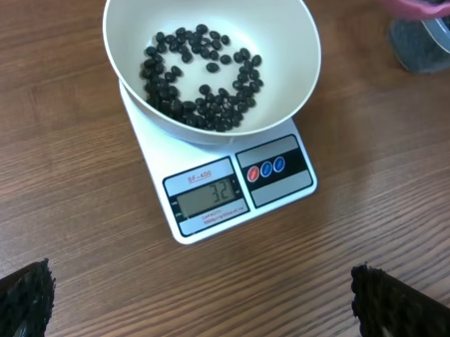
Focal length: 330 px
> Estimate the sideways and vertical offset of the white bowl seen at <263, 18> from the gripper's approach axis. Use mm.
right: 49 mm and up: 65 mm
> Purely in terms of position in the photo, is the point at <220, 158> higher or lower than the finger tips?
higher
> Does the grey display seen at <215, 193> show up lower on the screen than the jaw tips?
no
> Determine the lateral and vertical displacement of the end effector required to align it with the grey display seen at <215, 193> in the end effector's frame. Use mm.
right: 4 mm and down: 78 mm
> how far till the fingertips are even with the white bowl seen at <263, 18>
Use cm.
~25.9 cm
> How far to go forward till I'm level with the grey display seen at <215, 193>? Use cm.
~18.3 cm
